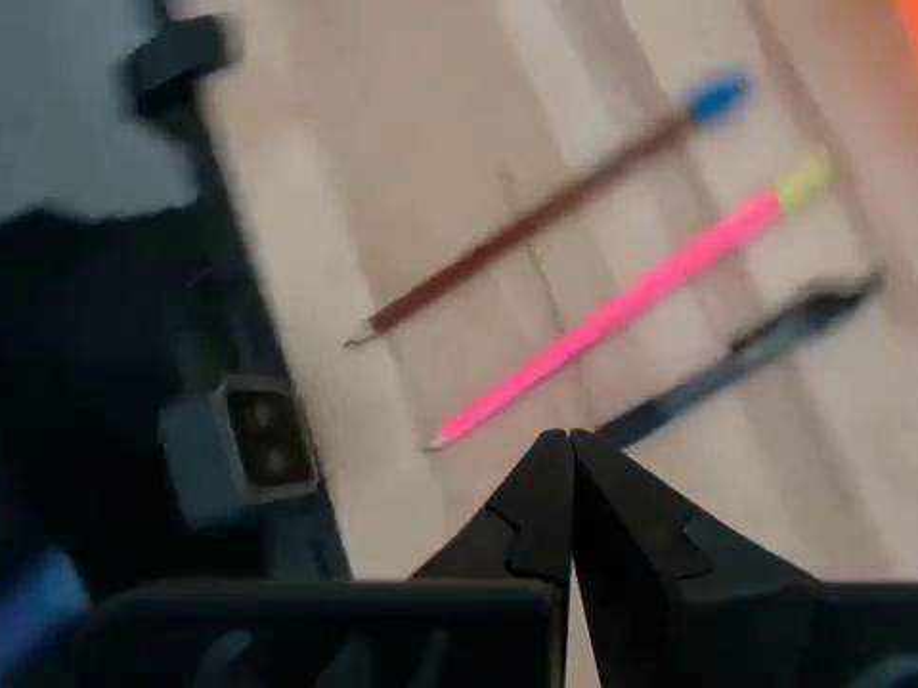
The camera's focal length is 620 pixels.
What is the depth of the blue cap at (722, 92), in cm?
24.8
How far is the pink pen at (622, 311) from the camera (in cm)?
22.6
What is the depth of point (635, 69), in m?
0.24
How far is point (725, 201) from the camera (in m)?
0.23
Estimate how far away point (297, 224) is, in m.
0.26
